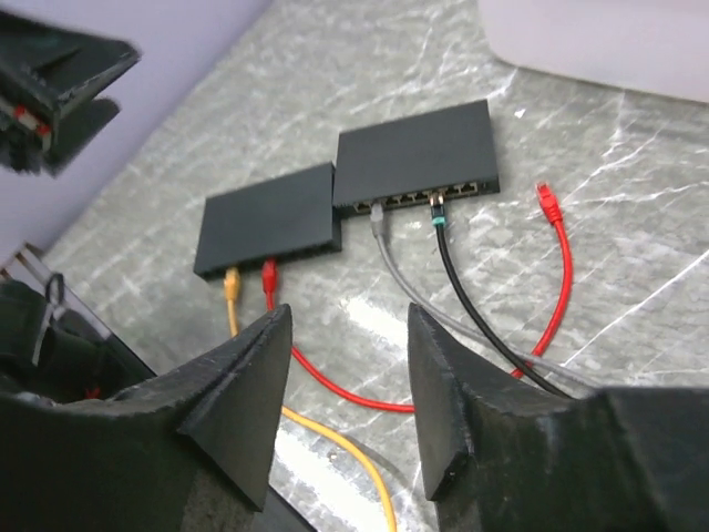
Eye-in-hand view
- How far is the red plug located at (547, 200) beyond where the jaws currently end, along the gripper axis? Use millimetres.
= 197
- left or right for the red plug located at (547, 200)
= right
